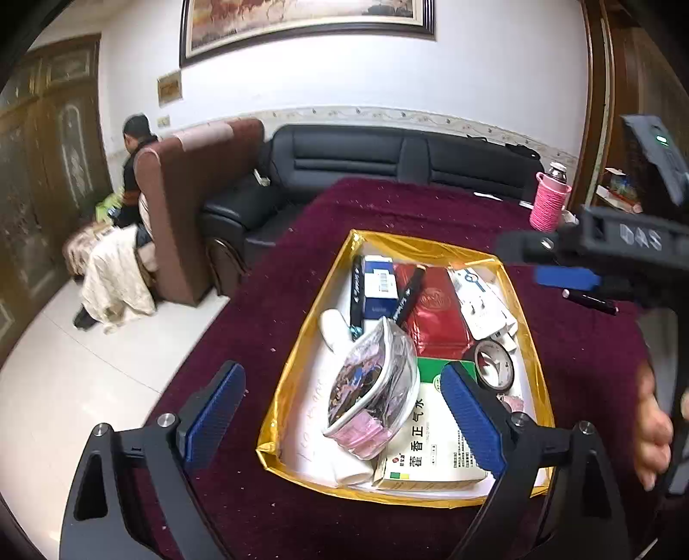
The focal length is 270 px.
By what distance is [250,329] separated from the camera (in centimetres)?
27.8

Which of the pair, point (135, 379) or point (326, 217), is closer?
point (326, 217)

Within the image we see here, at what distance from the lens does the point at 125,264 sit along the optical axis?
1151 millimetres

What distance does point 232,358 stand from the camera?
0.25 meters

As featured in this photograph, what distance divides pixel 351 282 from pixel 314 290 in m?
0.05

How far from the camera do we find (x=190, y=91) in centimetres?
141.8

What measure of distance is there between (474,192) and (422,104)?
0.67 meters

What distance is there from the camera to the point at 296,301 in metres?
0.32

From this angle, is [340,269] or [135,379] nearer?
[340,269]

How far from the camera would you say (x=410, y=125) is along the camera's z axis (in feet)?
4.77

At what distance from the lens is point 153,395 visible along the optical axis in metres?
0.93

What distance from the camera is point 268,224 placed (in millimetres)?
1303

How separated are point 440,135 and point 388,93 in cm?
43.7

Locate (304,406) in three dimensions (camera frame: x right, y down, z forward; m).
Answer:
(-0.033, 0.099, 0.208)

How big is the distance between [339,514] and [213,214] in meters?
1.34

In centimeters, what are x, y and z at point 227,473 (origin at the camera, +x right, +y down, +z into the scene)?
(-9.1, 14.4, 15.7)

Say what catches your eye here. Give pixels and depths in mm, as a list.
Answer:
- gold tray [302, 366]: 224 mm
- pouch [373, 390]: 128 mm

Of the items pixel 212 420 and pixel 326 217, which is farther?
pixel 326 217
